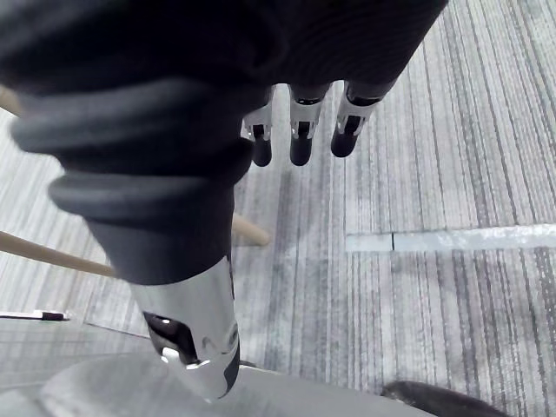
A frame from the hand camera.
depth at the point at (x=121, y=268): 5.1 centimeters
depth at the point at (x=307, y=74): 6.5 centimeters
depth at the point at (x=245, y=189): 45.6 centimeters
depth at the point at (x=45, y=130): 4.0 centimeters
